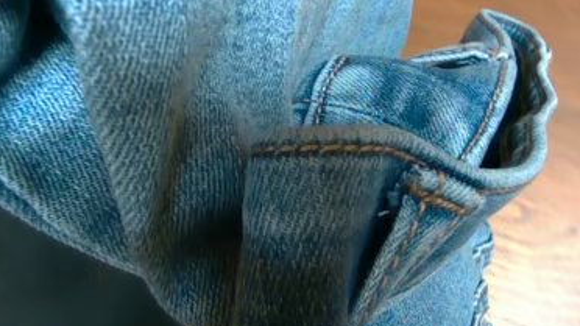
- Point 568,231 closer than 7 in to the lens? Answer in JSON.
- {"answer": false}
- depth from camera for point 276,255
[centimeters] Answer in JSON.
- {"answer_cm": 6.3}
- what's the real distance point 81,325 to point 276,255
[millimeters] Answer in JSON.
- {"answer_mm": 252}
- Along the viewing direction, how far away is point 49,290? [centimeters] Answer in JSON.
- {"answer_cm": 27.5}
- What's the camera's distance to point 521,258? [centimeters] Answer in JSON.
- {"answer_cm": 38.0}
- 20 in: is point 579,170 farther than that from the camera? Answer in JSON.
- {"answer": false}
